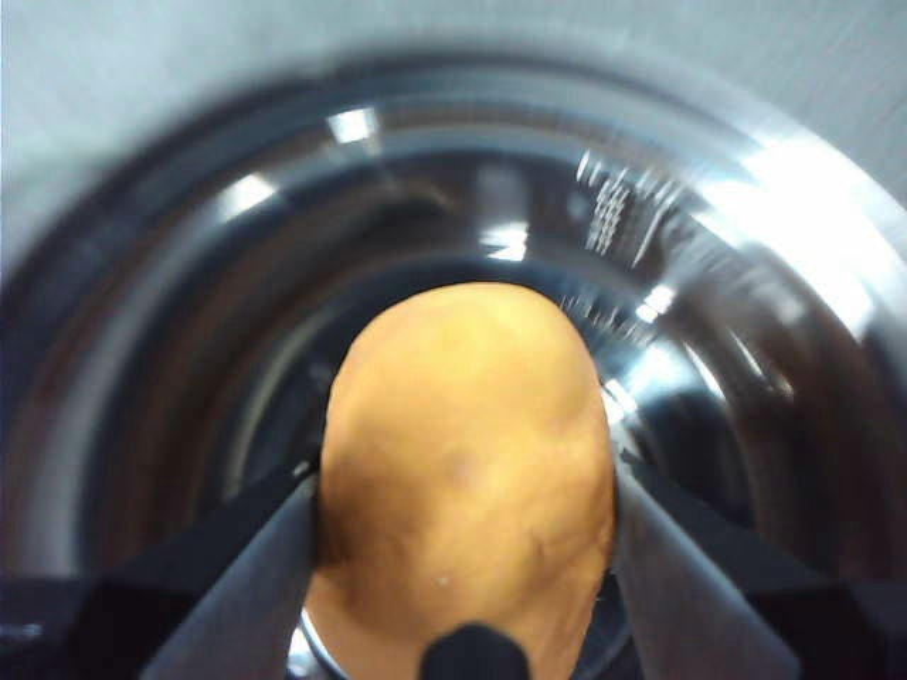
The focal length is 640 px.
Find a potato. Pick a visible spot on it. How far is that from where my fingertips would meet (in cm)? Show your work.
Where the fingertips would meet: at (464, 461), depth ≈ 13.4 cm
Potato: at (468, 454), depth ≈ 9.7 cm
Forward = object depth - fingertip depth = 9.7 - 13.4 = -3.7 cm
Right of the fingertips ≈ 0.1 cm
Down from the fingertips ≈ -0.8 cm
Straight-line distance = √(forward² + right² + down²) = √((-3.7)² + 0.1² + (-0.8)²) = 3.8 cm
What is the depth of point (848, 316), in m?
0.157
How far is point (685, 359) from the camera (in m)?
0.206
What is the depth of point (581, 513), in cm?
10.4
